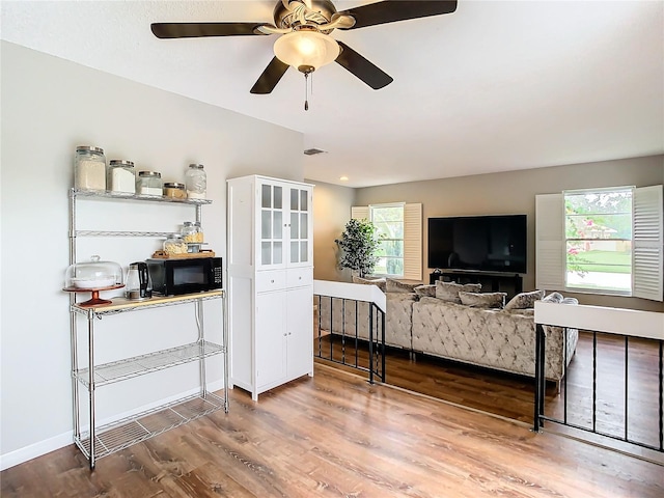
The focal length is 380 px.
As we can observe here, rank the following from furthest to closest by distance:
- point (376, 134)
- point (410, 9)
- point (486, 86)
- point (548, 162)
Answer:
point (548, 162), point (376, 134), point (486, 86), point (410, 9)

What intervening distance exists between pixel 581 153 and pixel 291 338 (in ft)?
15.8

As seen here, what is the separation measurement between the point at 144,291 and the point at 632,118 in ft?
15.6

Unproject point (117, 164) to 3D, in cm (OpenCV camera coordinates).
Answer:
(-148, -59, 261)

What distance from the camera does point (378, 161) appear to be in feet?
19.1

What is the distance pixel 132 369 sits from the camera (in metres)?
2.70

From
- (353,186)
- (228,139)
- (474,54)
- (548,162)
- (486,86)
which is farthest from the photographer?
(353,186)

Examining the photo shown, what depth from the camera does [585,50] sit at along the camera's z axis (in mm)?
2404

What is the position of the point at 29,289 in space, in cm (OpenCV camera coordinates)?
(-193, 26, 240)

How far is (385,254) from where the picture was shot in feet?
28.5

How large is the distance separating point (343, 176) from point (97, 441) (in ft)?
18.8

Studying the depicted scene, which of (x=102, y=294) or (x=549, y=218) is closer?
(x=102, y=294)

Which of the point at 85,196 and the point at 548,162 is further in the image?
the point at 548,162

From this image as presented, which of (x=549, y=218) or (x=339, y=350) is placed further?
(x=549, y=218)

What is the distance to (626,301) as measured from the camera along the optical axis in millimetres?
5773

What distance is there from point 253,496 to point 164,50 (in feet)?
8.92

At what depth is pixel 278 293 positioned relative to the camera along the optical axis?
3.49m

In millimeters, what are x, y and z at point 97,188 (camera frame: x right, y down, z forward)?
(-1551, -401, 2490)

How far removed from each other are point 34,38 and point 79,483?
8.70ft

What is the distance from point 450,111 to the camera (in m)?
3.55

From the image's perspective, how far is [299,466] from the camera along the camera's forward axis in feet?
7.64

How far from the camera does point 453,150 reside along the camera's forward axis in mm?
5172

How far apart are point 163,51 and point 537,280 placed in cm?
643
